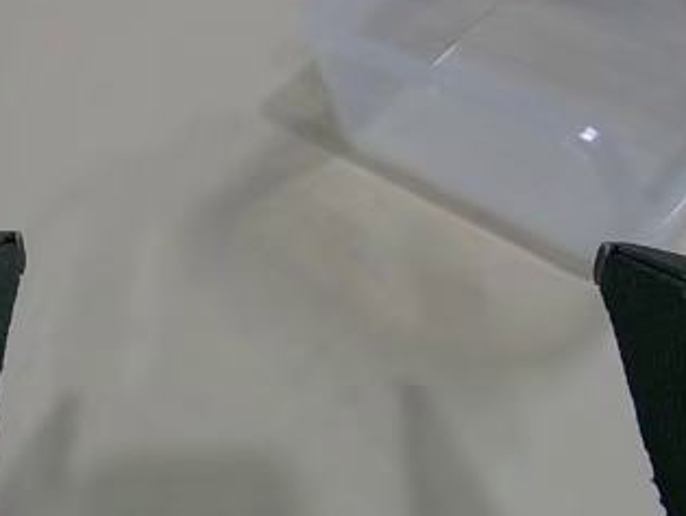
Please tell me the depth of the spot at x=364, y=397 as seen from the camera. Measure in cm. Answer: 20.2
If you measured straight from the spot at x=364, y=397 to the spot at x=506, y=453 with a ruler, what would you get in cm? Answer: 3.5
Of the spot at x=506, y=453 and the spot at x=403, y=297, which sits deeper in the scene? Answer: spot at x=403, y=297
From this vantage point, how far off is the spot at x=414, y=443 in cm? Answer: 19.2
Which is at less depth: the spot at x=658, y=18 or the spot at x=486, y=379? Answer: spot at x=486, y=379
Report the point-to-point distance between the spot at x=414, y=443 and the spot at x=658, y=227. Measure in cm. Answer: 8.2
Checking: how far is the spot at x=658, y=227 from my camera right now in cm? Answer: 21.8
